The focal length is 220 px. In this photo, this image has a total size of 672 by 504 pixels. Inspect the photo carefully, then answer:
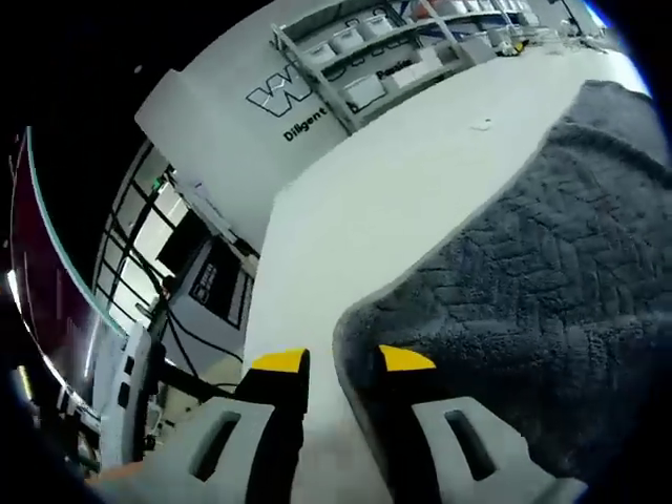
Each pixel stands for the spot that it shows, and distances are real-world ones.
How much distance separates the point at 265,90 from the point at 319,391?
262.8cm

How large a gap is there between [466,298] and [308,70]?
8.019 ft

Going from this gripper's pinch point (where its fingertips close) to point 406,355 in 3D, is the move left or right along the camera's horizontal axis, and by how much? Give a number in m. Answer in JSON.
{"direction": "right", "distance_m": 0.033}

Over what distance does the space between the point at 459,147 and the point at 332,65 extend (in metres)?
2.46

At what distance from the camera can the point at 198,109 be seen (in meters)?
1.68

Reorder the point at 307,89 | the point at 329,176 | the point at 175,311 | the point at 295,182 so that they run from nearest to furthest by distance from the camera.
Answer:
the point at 329,176 < the point at 295,182 < the point at 175,311 < the point at 307,89

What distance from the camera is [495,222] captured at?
151mm

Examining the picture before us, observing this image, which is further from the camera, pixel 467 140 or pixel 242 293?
pixel 242 293

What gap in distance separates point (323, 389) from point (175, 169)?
268.2 centimetres

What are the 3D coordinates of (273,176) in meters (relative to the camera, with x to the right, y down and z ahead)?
(-0.750, -0.837, 2.323)

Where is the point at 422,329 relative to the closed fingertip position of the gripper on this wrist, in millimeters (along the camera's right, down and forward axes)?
(55, -1, 4)

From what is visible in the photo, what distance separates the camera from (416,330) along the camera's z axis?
130 mm

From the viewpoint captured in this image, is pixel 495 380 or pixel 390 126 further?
pixel 390 126

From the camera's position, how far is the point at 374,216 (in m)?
0.28

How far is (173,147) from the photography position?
173.6 cm

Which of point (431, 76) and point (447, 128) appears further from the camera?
point (431, 76)

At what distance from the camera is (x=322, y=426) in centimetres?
12.8

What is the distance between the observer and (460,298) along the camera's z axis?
134 millimetres

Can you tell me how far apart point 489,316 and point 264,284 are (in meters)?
0.33

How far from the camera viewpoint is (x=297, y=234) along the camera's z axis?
40.6 cm

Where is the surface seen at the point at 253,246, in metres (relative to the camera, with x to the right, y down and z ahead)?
(-1.048, -0.064, 2.548)

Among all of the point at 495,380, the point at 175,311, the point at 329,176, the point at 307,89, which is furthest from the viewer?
the point at 307,89

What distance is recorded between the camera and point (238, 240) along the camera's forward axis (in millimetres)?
2358

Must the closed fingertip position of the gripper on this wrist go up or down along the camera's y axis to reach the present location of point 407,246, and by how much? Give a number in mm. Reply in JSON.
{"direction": "up", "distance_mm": 55}

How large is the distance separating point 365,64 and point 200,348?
132.16 inches

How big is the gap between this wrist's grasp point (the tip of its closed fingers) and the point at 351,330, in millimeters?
39

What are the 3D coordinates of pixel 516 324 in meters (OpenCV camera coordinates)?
(0.103, 0.043, 0.095)
